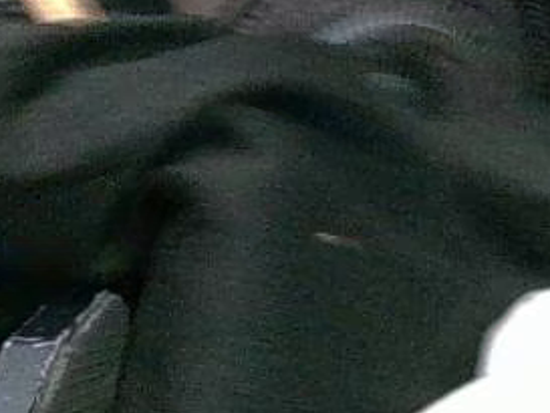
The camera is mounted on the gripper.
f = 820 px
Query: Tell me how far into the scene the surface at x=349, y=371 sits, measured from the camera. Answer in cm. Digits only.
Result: 11.0
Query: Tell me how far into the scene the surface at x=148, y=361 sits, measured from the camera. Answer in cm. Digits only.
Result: 10.5
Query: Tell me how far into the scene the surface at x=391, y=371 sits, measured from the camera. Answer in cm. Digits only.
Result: 11.4
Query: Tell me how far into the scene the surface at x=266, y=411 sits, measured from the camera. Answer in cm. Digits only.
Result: 10.2
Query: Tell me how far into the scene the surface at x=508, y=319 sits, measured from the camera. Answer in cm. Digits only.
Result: 11.9
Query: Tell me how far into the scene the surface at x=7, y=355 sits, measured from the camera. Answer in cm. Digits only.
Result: 8.9
